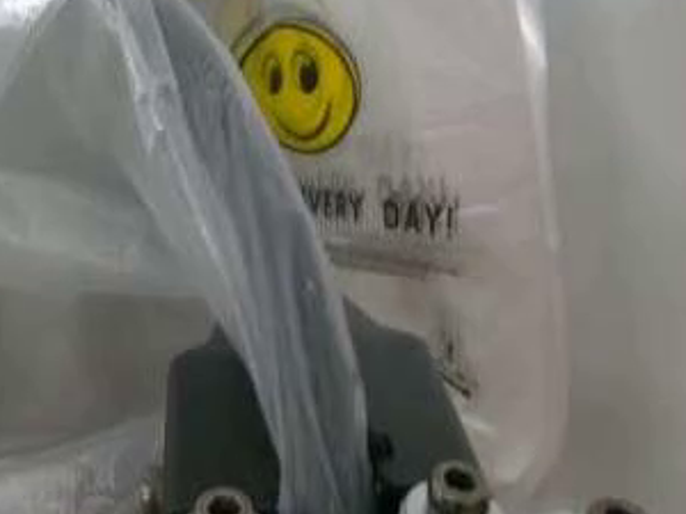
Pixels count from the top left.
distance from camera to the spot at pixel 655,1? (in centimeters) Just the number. 39.0
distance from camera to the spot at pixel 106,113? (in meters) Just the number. 0.113
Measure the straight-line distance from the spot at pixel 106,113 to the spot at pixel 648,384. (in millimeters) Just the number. 398
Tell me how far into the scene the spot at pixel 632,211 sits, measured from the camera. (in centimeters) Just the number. 42.3
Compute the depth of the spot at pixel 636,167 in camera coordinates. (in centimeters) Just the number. 41.6
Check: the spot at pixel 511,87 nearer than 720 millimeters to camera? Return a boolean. True
